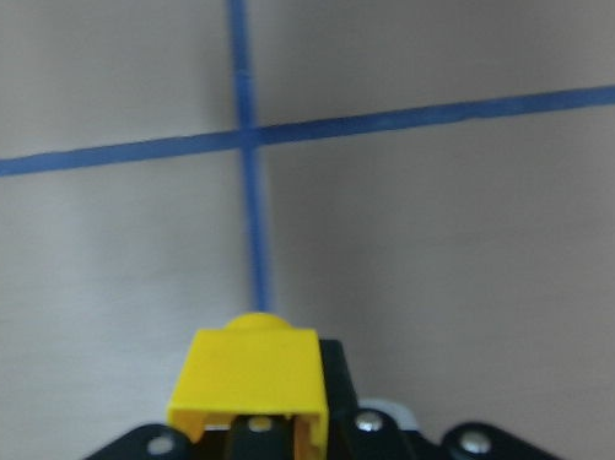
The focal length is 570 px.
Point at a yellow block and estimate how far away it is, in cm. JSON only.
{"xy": [257, 367], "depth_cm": 13.1}
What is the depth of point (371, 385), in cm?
32.5
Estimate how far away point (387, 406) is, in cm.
32.4
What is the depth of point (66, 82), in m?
0.297
